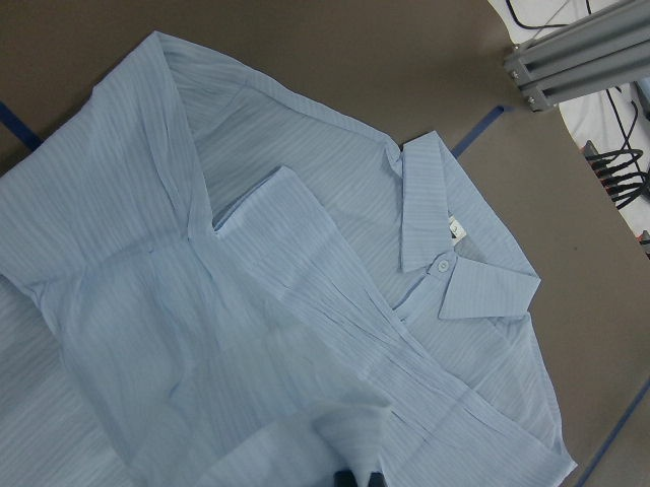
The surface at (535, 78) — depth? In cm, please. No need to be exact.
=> 46 cm
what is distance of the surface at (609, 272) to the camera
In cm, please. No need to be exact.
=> 55 cm
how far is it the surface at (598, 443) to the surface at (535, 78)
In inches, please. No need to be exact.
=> 17 in
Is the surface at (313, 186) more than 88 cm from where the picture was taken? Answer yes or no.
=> no
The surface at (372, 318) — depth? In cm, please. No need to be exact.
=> 44 cm
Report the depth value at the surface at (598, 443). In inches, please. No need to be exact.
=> 22 in
